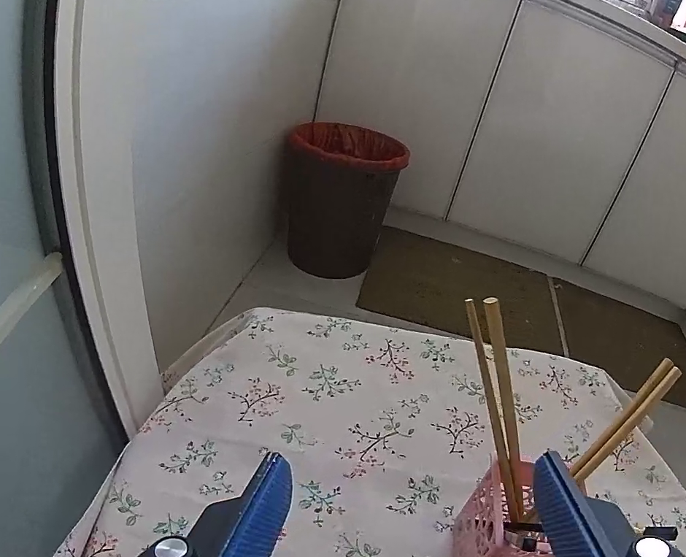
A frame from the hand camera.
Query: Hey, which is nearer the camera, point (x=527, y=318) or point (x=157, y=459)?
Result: Point (x=157, y=459).
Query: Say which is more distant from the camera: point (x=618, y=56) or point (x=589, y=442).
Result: Point (x=618, y=56).
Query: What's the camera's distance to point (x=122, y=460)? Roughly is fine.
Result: Around 343 millimetres.
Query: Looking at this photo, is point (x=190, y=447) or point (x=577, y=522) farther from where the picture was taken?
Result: Point (x=190, y=447).
